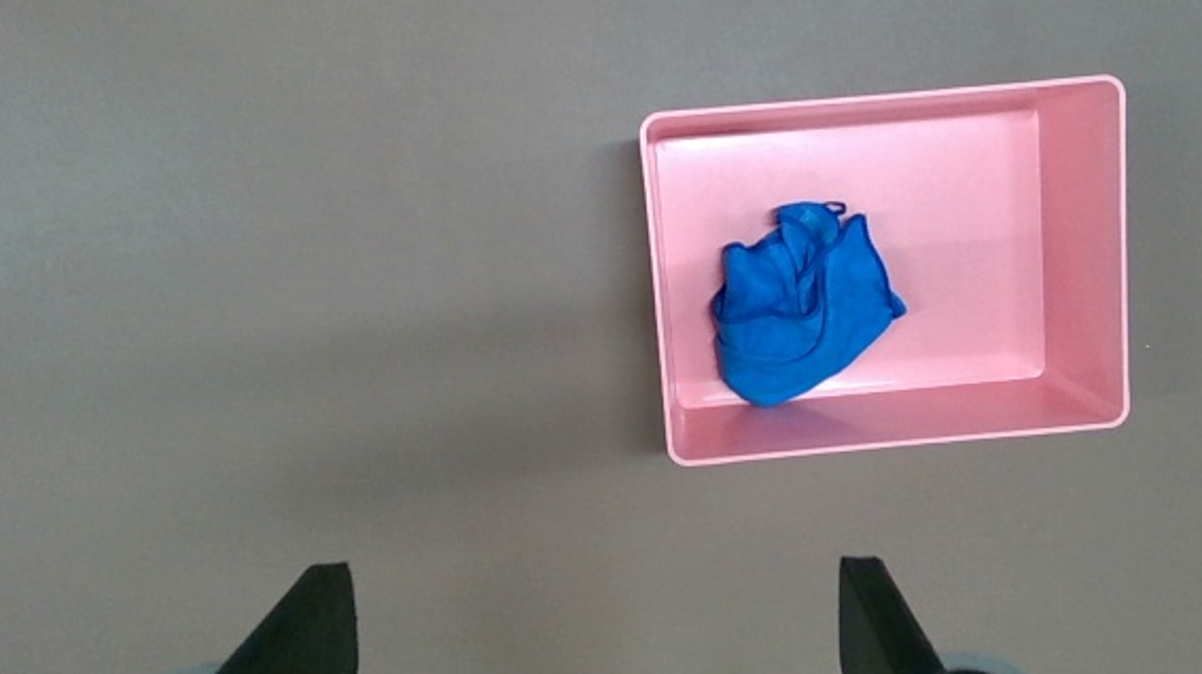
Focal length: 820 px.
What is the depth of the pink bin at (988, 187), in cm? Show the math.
Real size ≈ 33.8 cm
Edges: (655, 290), (1124, 249)
Apparent size = √((1124 - 655)² + (290 - 249)²) = 471 px
Distance from the camera = focal length × real size / apparent size = 820 × 33.8 / 471 = 58.8 cm
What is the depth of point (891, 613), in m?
0.126
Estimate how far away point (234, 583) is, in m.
0.683
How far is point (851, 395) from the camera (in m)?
0.659
